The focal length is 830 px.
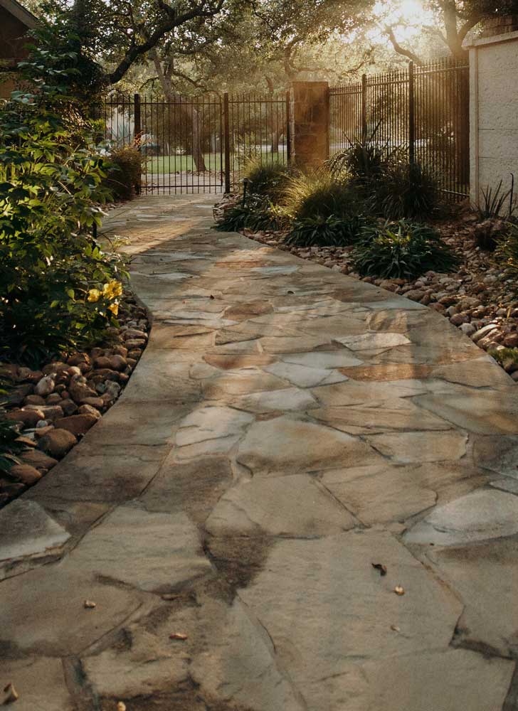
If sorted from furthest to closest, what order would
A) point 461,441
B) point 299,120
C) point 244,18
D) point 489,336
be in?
point 244,18 > point 299,120 > point 489,336 > point 461,441

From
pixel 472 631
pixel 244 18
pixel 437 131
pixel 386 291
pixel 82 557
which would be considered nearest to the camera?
pixel 472 631

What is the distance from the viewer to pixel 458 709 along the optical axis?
201 centimetres

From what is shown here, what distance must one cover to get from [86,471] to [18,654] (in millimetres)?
1292

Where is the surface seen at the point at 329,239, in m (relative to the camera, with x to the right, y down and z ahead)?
(0.82, -1.36, 9.76)

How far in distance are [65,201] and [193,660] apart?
3.28 m

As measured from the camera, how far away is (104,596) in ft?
8.26

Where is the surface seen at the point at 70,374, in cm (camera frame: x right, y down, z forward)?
(-105, 11, 465)

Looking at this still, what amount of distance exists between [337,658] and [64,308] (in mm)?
3270

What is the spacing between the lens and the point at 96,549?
281cm

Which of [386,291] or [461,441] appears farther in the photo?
[386,291]

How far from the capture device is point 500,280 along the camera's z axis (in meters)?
7.22

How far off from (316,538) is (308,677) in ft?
2.53

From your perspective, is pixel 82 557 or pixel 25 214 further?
pixel 25 214

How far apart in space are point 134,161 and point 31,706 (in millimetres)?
14772

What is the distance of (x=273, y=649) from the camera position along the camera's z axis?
2260 mm

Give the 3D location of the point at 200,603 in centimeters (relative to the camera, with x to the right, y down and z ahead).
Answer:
(-17, 74, 248)

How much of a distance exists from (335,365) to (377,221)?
5472 millimetres

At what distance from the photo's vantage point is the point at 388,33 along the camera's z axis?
2495 centimetres

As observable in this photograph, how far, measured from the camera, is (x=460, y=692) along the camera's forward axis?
81.2 inches

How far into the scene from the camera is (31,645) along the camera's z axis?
7.46 ft

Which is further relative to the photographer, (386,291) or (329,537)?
(386,291)

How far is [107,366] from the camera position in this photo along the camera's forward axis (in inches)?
195
